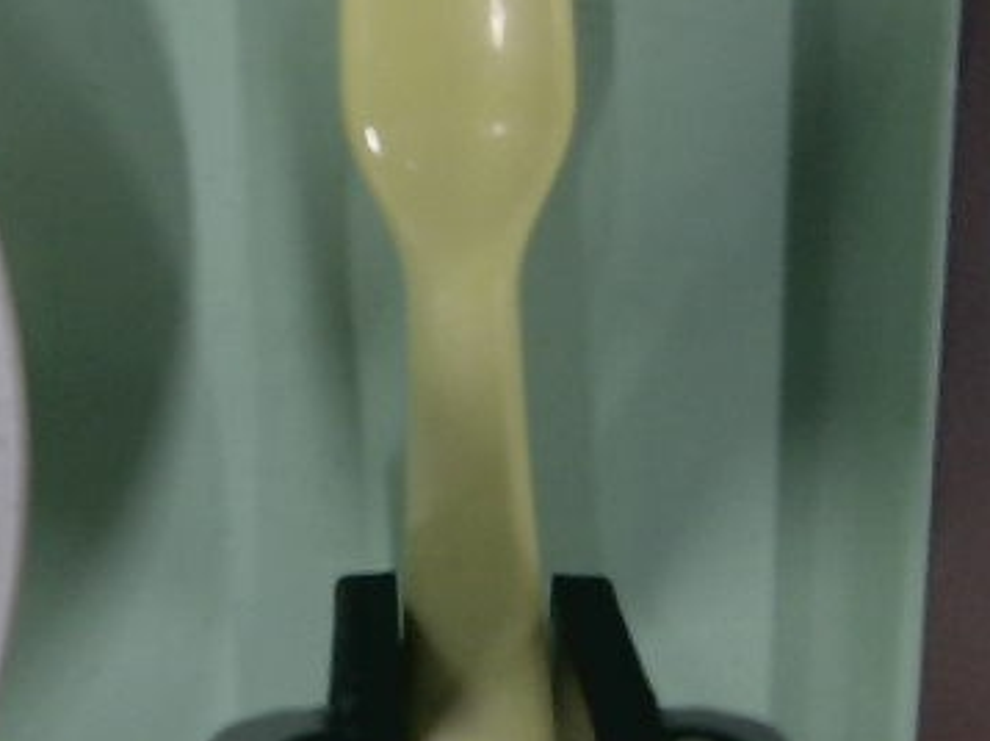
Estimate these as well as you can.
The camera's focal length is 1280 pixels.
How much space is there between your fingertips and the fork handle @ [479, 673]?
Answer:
about 0.016m
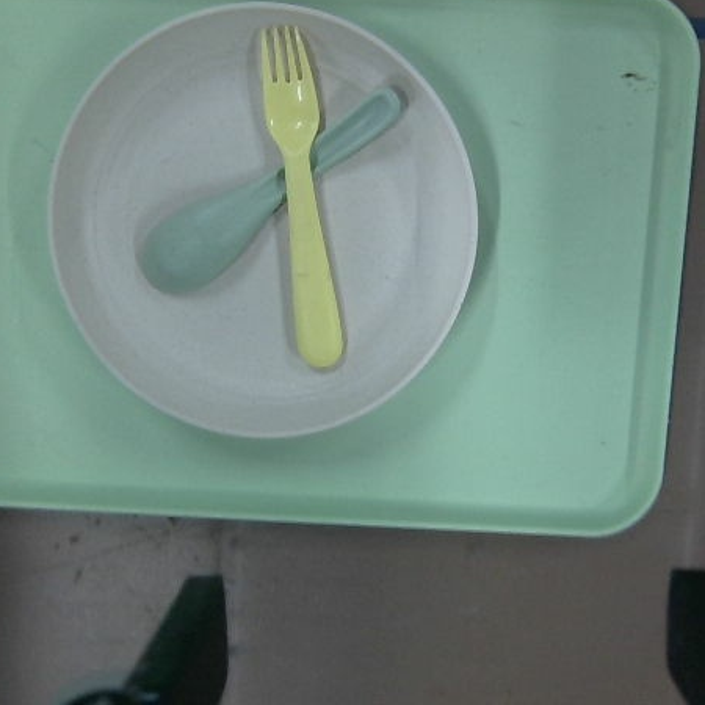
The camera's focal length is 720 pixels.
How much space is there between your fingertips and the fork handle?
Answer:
about 0.213m
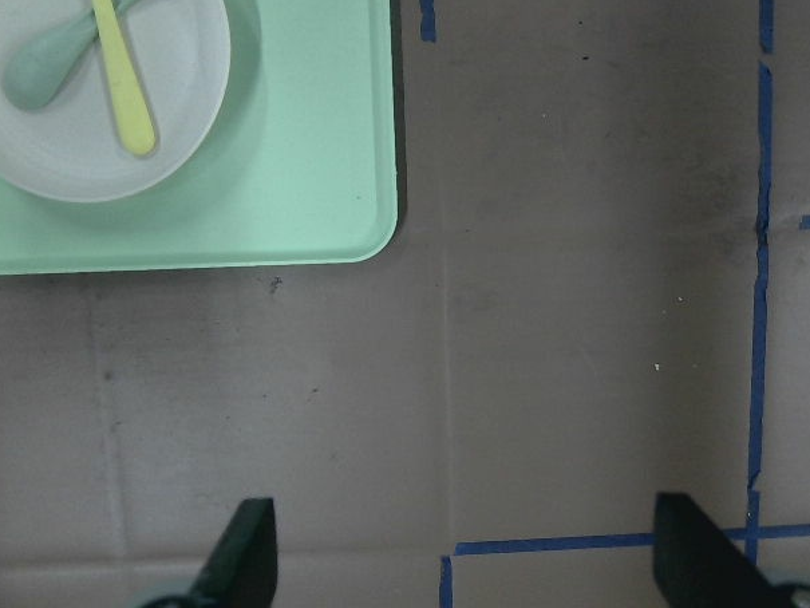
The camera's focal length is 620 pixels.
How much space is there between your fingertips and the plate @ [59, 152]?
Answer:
about 0.400m
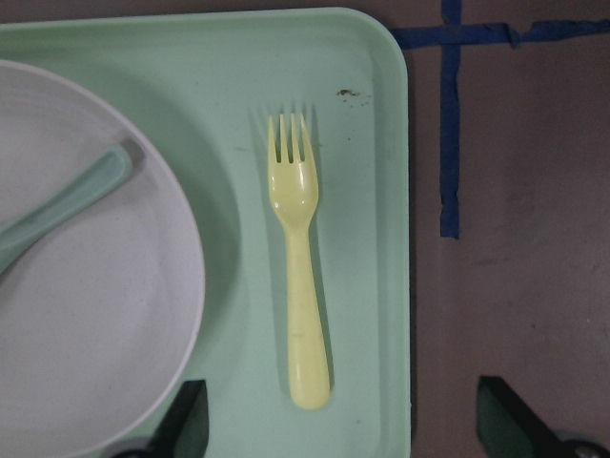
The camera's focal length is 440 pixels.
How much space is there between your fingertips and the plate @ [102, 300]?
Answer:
about 0.144m
